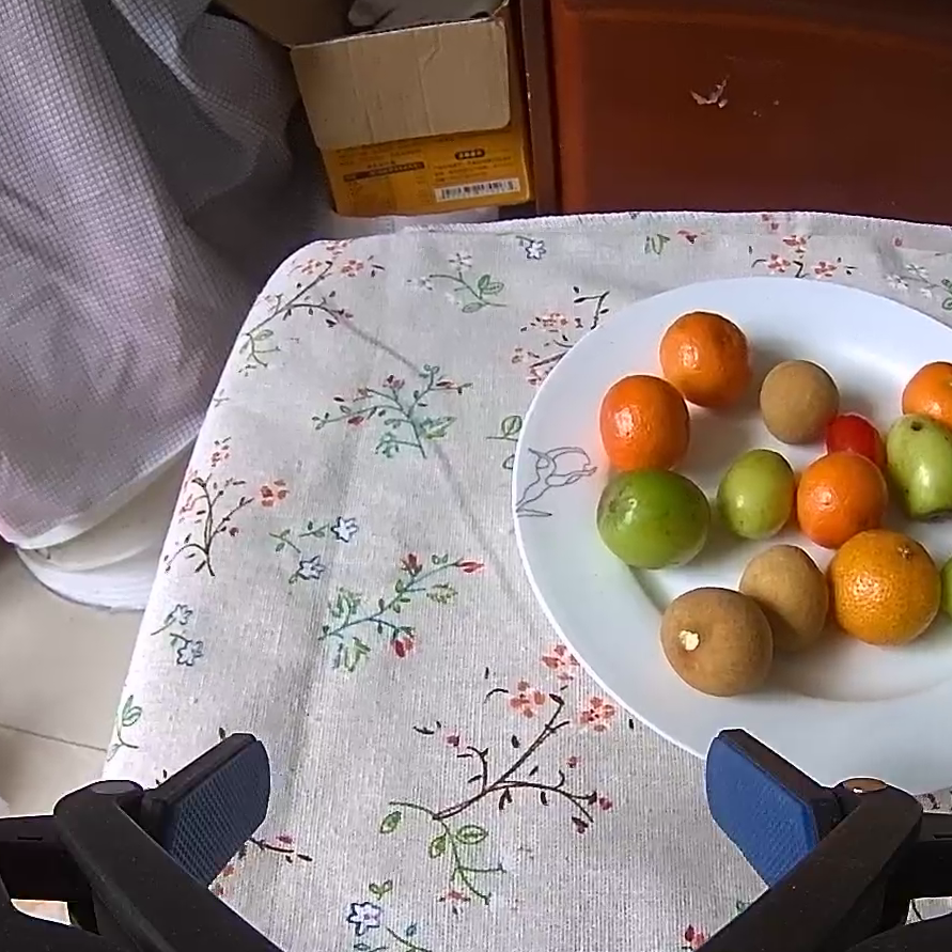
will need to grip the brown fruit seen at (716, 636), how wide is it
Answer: roughly 1.2 in
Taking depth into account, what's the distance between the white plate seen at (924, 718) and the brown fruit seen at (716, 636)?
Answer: roughly 2.8 in
